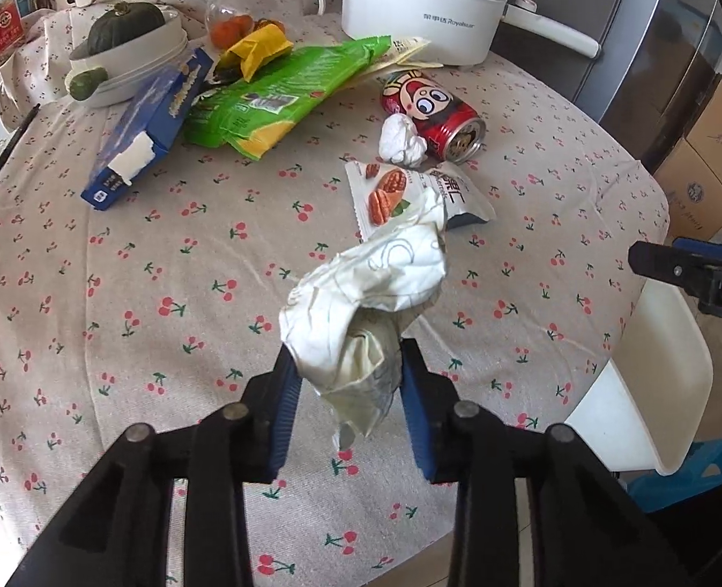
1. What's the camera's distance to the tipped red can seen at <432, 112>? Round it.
Roughly 0.22 m.
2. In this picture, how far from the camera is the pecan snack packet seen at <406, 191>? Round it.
Roughly 0.20 m.
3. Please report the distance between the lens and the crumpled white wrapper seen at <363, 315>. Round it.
Roughly 0.10 m.
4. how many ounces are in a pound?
16 ounces
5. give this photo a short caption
gripper tidying a messy table
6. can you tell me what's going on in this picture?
a black gripper is holding a crumpled whitish wrapper over a table with a cherry-print cloth, with snack packets, a can and a white pot further back.
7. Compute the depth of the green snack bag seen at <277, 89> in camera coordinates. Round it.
Roughly 0.22 m.
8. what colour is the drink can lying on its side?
mostly red
